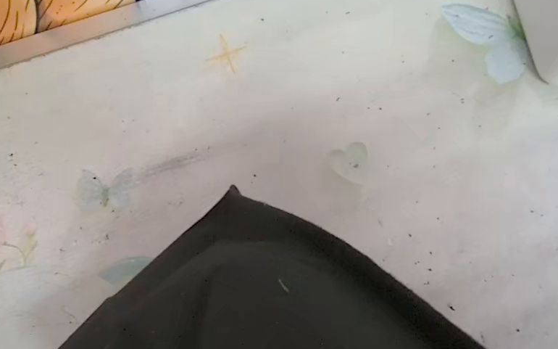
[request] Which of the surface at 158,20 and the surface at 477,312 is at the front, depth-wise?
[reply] surface at 477,312
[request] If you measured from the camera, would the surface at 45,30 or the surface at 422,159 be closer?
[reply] surface at 422,159
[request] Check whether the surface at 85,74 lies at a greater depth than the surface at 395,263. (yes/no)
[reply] yes
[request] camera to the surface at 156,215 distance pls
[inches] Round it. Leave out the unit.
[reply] 15
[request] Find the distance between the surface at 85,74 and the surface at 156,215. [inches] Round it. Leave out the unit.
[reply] 5
